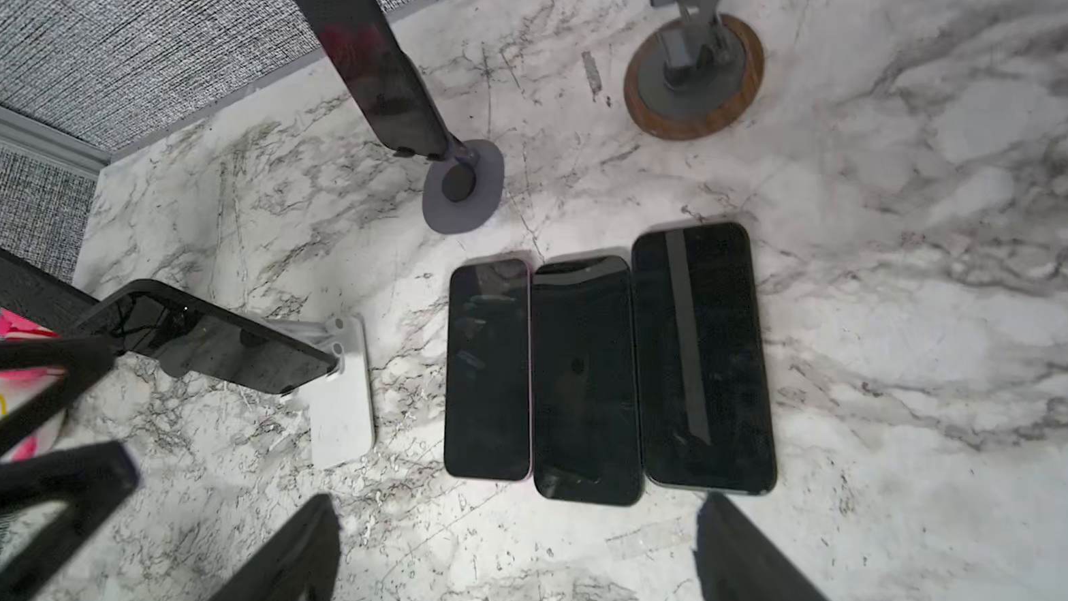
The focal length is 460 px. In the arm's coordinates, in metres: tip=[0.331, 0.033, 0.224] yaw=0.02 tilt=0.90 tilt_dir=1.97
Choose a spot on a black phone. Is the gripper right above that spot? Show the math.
Black phone: pixel (584, 370)
Where the gripper would land: (657, 466)
Offset right in the picture ≈ -0.040 m
Offset up in the picture ≈ 0.054 m
Picture right, in the arm's axes = (cos(yaw), sin(yaw)) = (cos(0.02), sin(0.02)) = (1.000, 0.020)
Picture up, in the arm's axes = (-sin(yaw), cos(yaw)) = (-0.020, 1.000)
Move = offset right * picture right + offset up * picture up = -0.040 * (1.000, 0.020) + 0.054 * (-0.020, 1.000) = (-0.041, 0.053) m
New position = tip + move = (0.331, 0.033) + (-0.041, 0.053) = (0.290, 0.086) m
Length of the move = sqrt((-0.041)^2 + 0.053^2) = 0.067 m
Lined up (within 0.02 m)? 0.067 >= 0.02, so no
